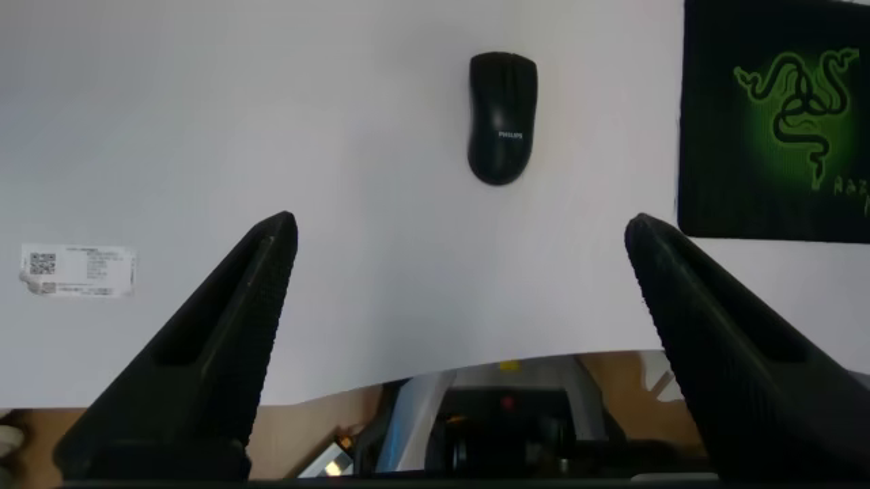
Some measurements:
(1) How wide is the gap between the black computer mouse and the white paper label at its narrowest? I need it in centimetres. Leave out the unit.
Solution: 27.6
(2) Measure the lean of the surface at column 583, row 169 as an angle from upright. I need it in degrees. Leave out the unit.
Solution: 90
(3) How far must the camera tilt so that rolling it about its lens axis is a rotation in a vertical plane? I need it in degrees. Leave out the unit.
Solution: 79
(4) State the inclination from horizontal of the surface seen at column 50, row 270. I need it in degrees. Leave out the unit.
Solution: 1
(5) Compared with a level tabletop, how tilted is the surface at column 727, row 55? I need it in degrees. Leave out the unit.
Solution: 1
